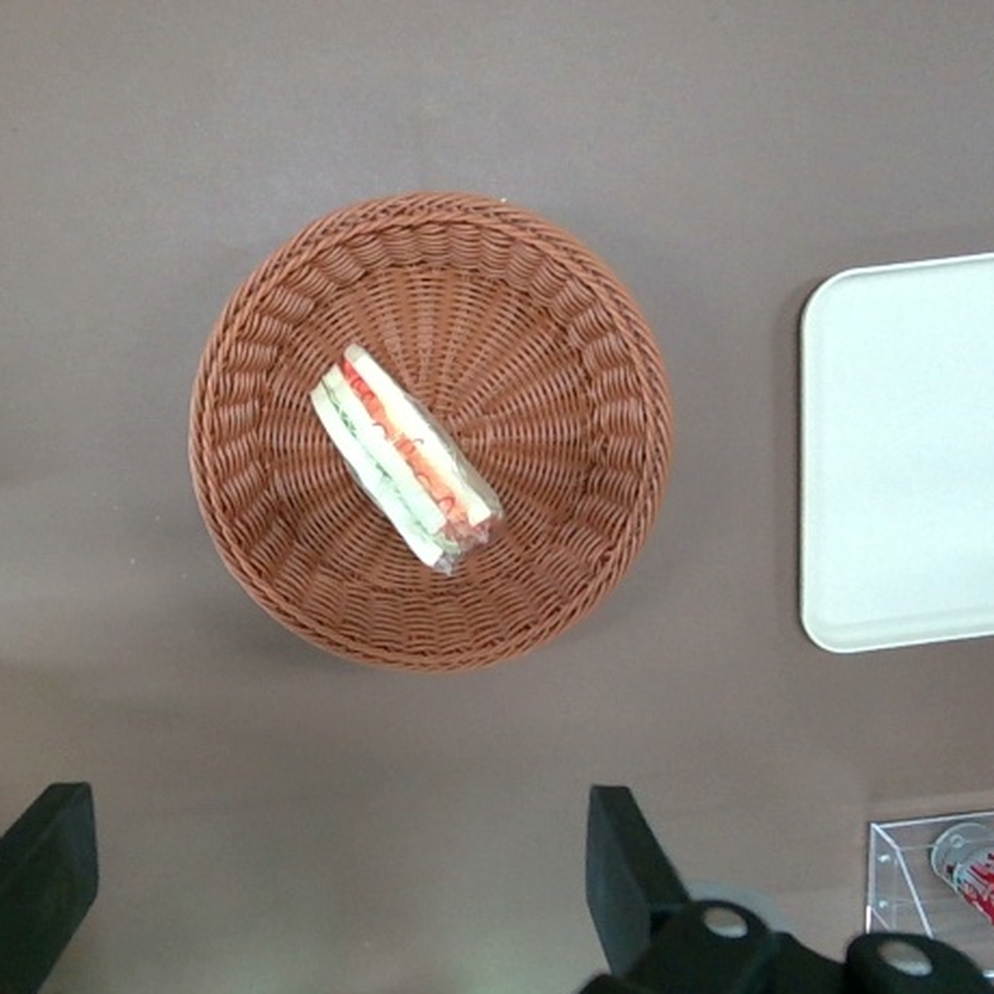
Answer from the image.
Q: From this photo, how wide is the reddish-brown wicker basket, in inches? Answer in JSON.
A: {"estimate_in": 11.4}
Q: Depth of the reddish-brown wicker basket from the viewer, in inches? Answer in JSON.
A: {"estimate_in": 21.0}
